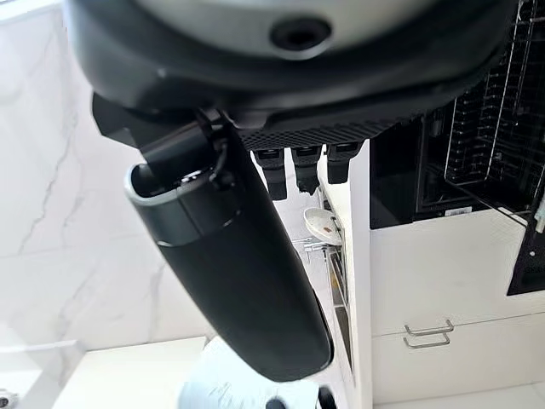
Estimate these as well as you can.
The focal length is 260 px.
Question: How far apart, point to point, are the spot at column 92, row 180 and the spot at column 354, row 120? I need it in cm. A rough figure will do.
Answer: Around 111 centimeters.

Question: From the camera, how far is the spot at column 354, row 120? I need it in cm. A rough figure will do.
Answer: Around 6 centimeters.

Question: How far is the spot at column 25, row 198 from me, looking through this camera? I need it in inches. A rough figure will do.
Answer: Around 38 inches.

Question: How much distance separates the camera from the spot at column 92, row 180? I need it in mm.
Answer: Around 936 millimeters.

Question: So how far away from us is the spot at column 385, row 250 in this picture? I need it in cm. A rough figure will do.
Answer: Around 59 centimeters.

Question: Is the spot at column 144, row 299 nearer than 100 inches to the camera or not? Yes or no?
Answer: Yes.

